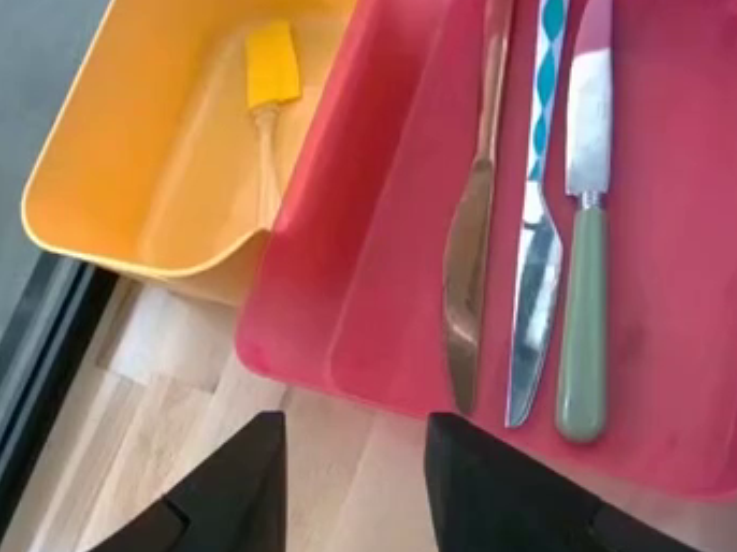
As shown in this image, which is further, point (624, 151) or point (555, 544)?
point (624, 151)

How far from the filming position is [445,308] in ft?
1.04

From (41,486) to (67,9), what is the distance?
2.08 metres

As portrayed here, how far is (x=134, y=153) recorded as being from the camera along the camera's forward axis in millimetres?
391

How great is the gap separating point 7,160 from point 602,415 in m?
2.03

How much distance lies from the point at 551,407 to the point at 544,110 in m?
0.14

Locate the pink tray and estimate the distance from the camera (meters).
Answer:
(718, 209), 0.296 meters

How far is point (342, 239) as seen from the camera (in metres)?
0.33

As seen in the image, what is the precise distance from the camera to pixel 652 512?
26.1 centimetres

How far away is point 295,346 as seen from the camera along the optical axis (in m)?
0.31

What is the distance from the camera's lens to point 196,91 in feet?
1.38

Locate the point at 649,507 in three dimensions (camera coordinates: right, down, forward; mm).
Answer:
(103, 86, 262)

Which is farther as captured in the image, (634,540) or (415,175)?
(415,175)

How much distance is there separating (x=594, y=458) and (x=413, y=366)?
0.274 feet

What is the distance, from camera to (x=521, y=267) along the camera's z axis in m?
0.31

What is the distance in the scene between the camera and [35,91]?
78.22 inches

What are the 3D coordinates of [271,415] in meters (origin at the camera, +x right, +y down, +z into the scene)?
(-0.014, 0.021, 0.101)
